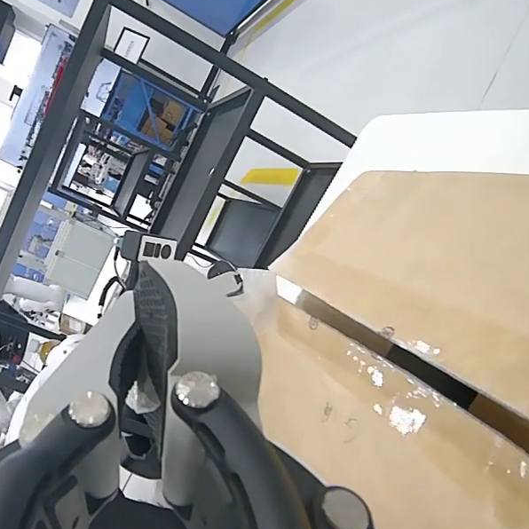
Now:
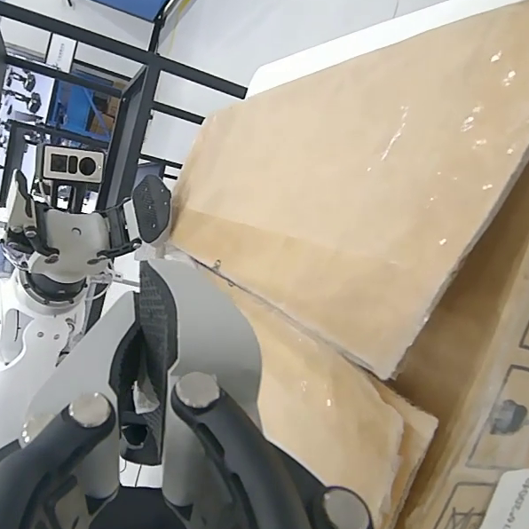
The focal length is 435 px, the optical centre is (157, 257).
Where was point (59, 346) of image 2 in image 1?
hidden
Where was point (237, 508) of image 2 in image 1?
on the gripper
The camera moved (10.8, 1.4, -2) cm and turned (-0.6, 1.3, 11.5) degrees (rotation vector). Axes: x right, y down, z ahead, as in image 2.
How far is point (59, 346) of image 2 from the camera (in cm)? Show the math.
Same point in image 1: hidden, so can't triangulate
Depth by eye ≈ 47.1 cm
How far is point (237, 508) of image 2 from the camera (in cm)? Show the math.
Same point in image 1: it moves with the camera, so can't triangulate
Depth by eye ≈ 6.8 cm
